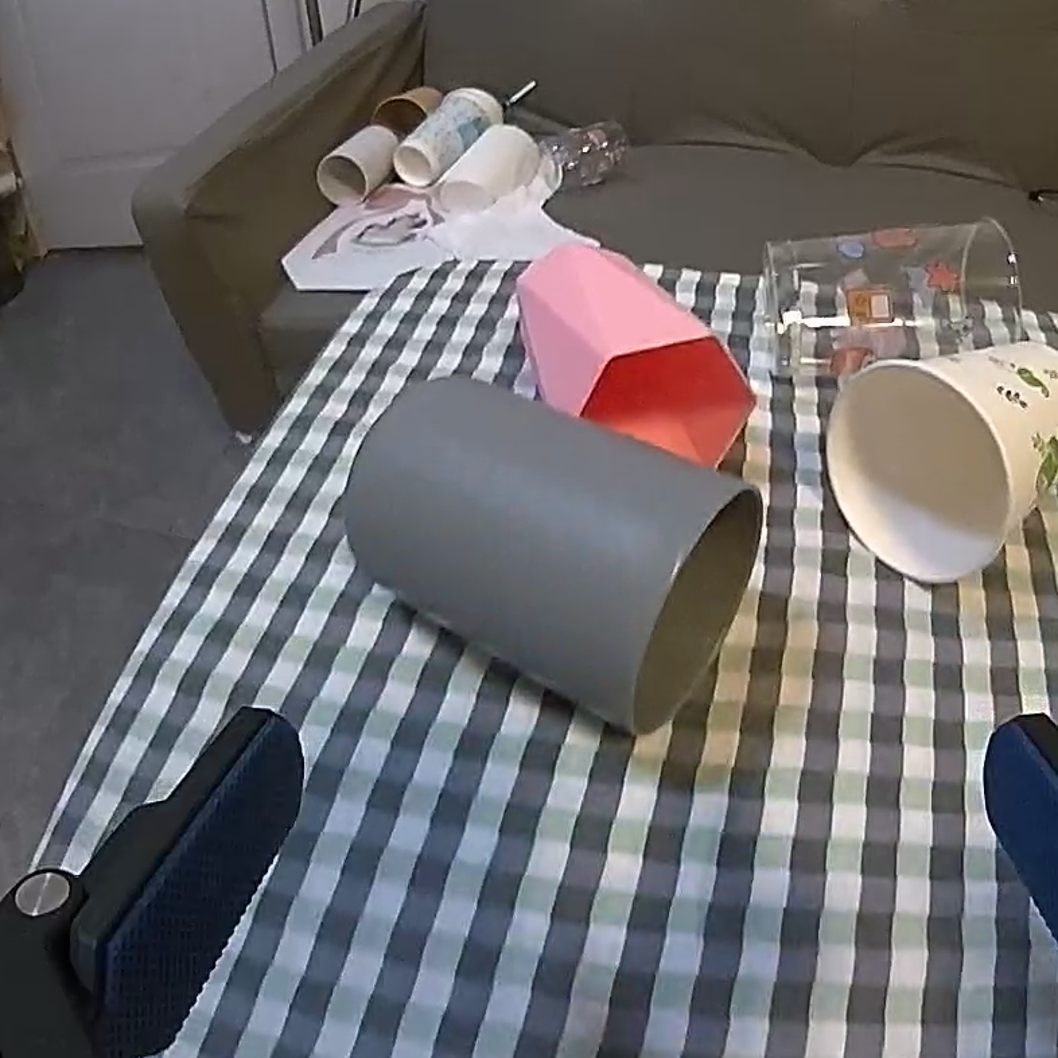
Input: Who's closer to the camera, the white paper cup at (362, 159) or the grey cup at (556, 541)?
Output: The grey cup.
